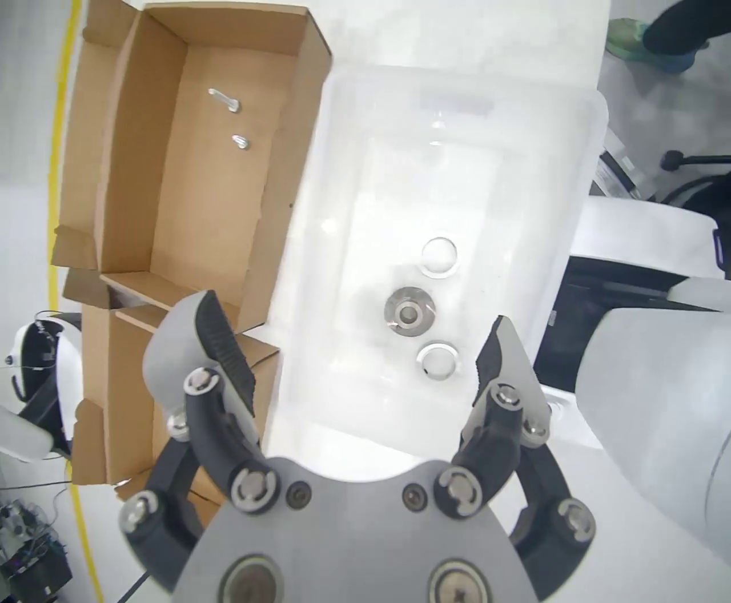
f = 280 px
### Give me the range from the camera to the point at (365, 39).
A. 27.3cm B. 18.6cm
A

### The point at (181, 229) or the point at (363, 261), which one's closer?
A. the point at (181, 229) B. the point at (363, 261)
B

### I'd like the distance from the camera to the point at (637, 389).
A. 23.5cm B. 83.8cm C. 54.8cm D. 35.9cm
A

